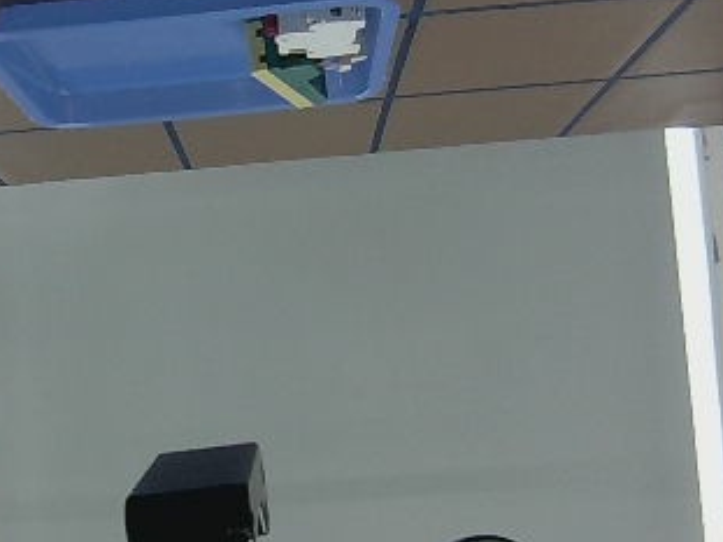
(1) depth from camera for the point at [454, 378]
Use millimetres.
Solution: 2414 millimetres
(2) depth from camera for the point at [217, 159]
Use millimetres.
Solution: 1323 millimetres
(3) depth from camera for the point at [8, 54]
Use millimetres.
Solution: 855 millimetres
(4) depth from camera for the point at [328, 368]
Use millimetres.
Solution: 2405 millimetres
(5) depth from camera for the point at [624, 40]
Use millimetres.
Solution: 1070 millimetres
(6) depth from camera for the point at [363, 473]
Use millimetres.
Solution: 2378 millimetres
